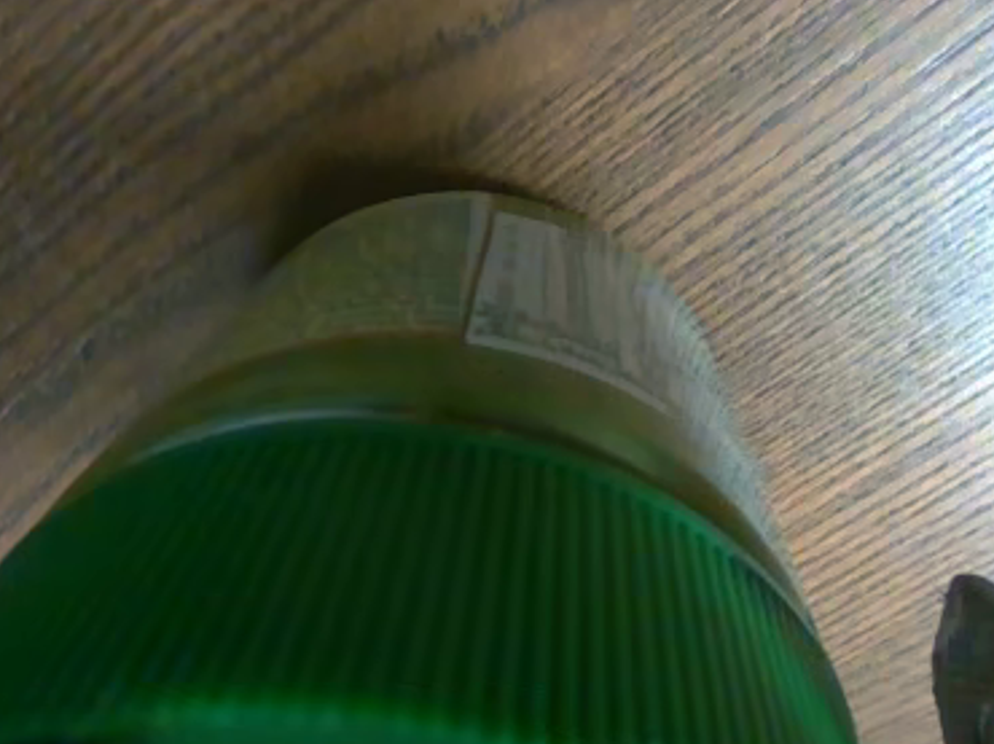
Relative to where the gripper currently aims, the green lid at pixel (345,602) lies 10 mm left and 37 mm up.
